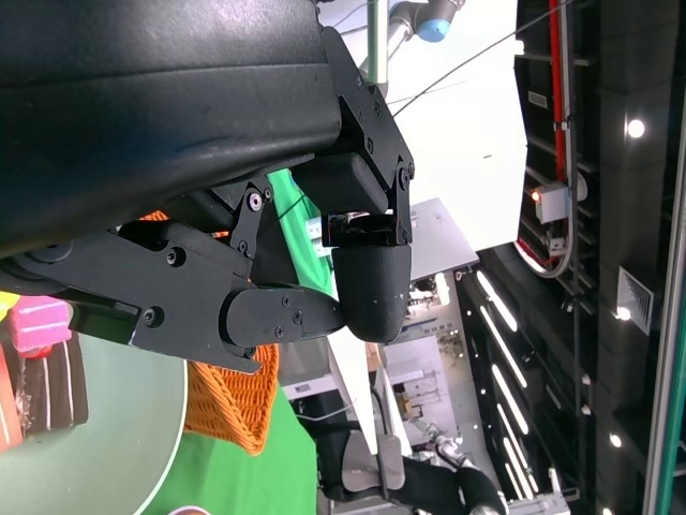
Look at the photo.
**Question:** What's nearer the camera in this picture, the point at [567, 243] or the point at [543, 378]?
**Answer:** Looks like the point at [567, 243].

**Question:** What's nearer the camera in this picture, the point at [461, 52] or the point at [557, 201]?
**Answer:** Looks like the point at [461, 52].

**Question:** What's nearer the camera in this picture, the point at [236, 394] or the point at [507, 406]?
**Answer:** Looks like the point at [236, 394].

**Question:** Estimate how far from the lens the point at [351, 384] is. Round it.
**Answer:** Looks like 1.4 metres.

**Question:** How far would I have to move to get from the point at [461, 52] to the point at [567, 243] in a straight line? Round it.
**Answer:** Estimated: 3.7 metres.

**Question:** Now find how far the point at [351, 384] is from the point at [236, 394]. Round it.
**Answer:** I'd say 0.9 metres.

